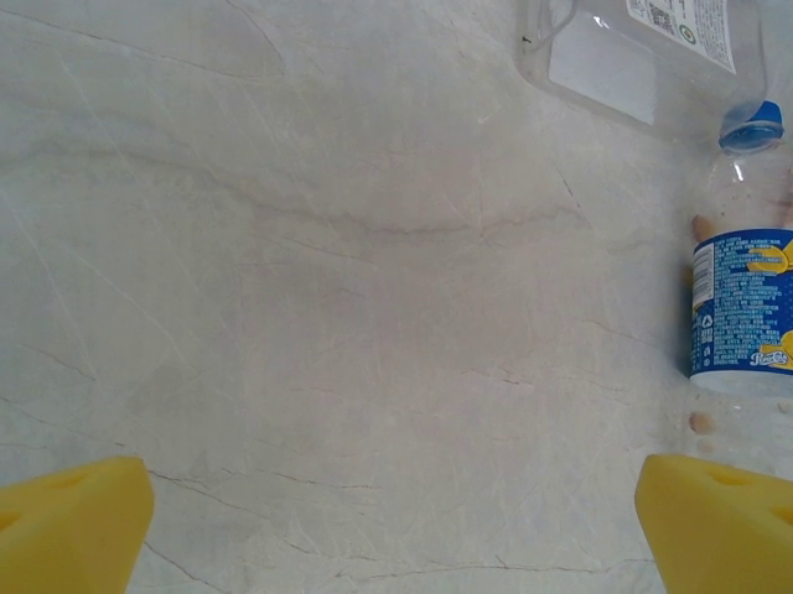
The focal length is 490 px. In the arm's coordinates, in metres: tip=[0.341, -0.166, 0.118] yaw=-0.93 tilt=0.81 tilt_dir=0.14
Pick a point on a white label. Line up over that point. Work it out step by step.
White label: at (695, 24)
Going straight down, the gripper lands at: (271, 451)
Offset right in the picture ≈ 0.199 m
Offset up in the picture ≈ 0.215 m
Picture right, in the arm's axes = (cos(yaw), sin(yaw)) = (cos(-0.93), sin(-0.93)) = (0.598, -0.802)
Picture up, in the arm's axes = (-sin(yaw), cos(yaw)) = (0.802, 0.598)
Move = offset right × picture right + offset up × picture up = 0.199 × (0.598, -0.802) + 0.215 × (0.802, 0.598) = (0.291, -0.031) m
Target = tip + move = (0.341, -0.166) + (0.291, -0.031) = (0.632, -0.197) m
Distance to move = √(0.291² + (-0.031)²) = 0.293 m
Lined up before the move (within 0.02 m)? 0.293 ≥ 0.02, so no
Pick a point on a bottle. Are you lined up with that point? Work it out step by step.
Bottle: at (667, 67)
Going straight down, the gripper lands at: (271, 451)
Offset right in the picture ≈ 0.180 m
Offset up in the picture ≈ 0.186 m
Picture right, in the arm's axes = (cos(yaw), sin(yaw)) = (cos(-0.93), sin(-0.93)) = (0.598, -0.802)
Picture up, in the arm's axes = (-sin(yaw), cos(yaw)) = (0.802, 0.598)
Move = offset right × picture right + offset up × picture up = 0.180 × (0.598, -0.802) + 0.186 × (0.802, 0.598) = (0.257, -0.033) m
Target = tip + move = (0.341, -0.166) + (0.257, -0.033) = (0.598, -0.199) m
Distance to move = √(0.257² + (-0.033)²) = 0.259 m
Lined up (within 0.02 m)? 0.259 ≥ 0.02, so no
